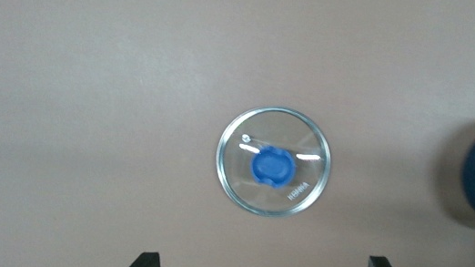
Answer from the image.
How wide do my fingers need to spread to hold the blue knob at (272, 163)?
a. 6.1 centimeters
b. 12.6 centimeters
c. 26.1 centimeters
a

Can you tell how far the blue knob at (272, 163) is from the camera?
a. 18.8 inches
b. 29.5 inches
a

